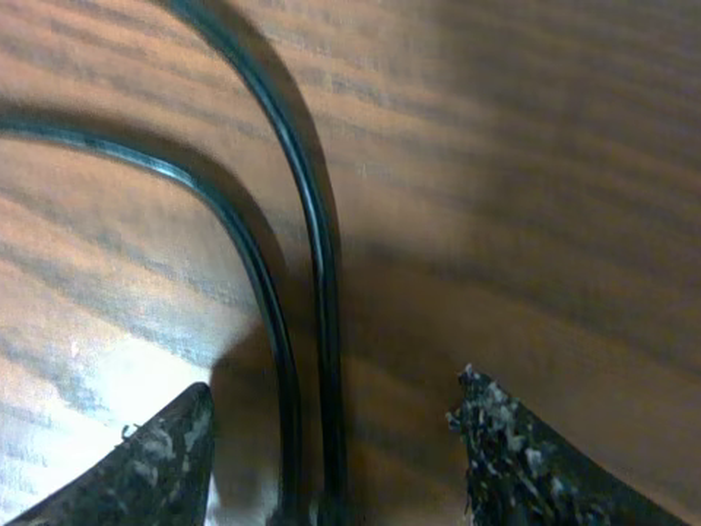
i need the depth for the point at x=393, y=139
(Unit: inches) 4 inches
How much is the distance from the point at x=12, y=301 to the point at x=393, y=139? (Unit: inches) 3 inches
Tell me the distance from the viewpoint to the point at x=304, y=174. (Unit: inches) 4 inches
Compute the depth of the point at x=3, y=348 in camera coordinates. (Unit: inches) 4 inches
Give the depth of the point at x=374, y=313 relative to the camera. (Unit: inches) 4 inches
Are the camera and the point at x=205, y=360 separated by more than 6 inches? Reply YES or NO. NO
